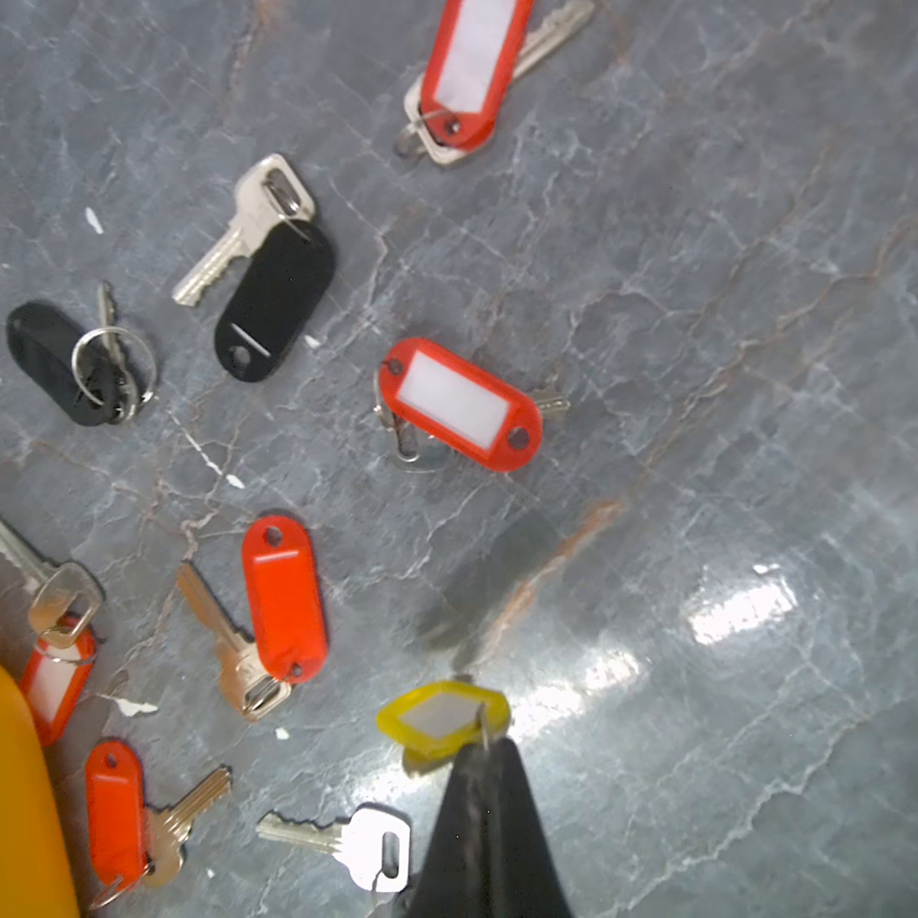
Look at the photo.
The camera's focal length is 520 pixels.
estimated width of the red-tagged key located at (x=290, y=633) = 2.3 centimetres
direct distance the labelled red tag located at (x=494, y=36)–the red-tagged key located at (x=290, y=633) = 16.9 centimetres
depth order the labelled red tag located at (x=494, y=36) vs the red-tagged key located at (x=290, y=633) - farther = the red-tagged key
